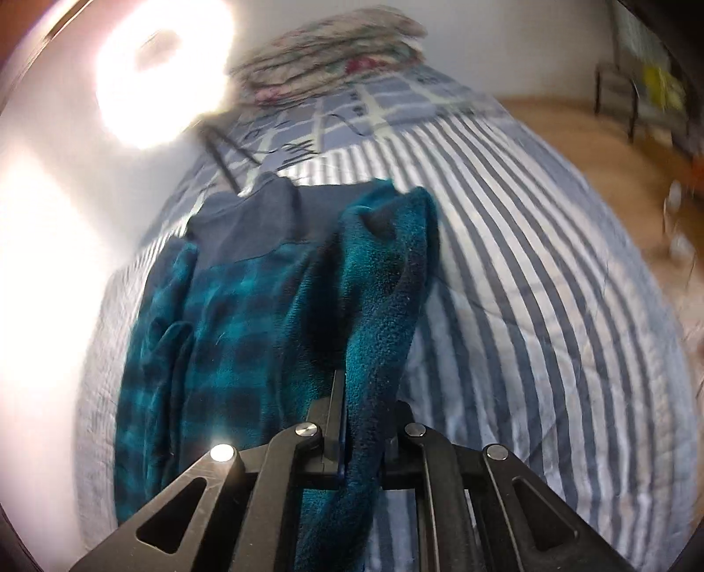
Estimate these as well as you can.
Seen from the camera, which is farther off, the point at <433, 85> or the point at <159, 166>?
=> point at <159, 166>
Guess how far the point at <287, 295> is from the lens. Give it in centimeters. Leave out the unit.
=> 24.7
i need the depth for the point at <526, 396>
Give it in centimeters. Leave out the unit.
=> 15.7
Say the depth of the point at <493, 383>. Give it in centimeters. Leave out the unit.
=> 17.1
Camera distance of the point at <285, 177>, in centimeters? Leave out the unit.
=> 36.2
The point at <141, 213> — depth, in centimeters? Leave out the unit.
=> 67.8
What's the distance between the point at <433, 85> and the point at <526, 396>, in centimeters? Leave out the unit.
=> 76.4
